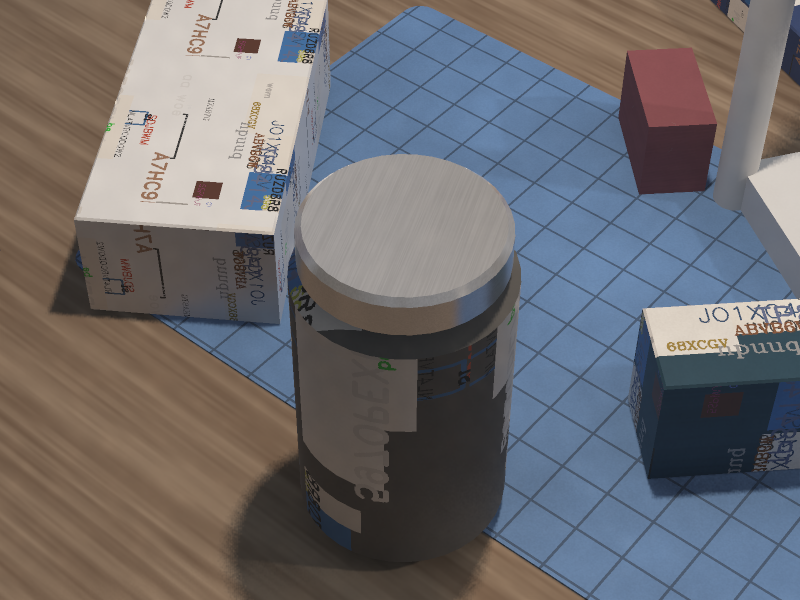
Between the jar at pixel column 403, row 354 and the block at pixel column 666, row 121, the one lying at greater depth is the block.
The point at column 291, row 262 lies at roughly 47.7cm from the camera.
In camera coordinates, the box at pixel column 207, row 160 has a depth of 59.5cm.
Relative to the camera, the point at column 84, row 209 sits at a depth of 57.7cm.
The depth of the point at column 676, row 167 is 64.4cm.
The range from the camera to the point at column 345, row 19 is 73.4cm.
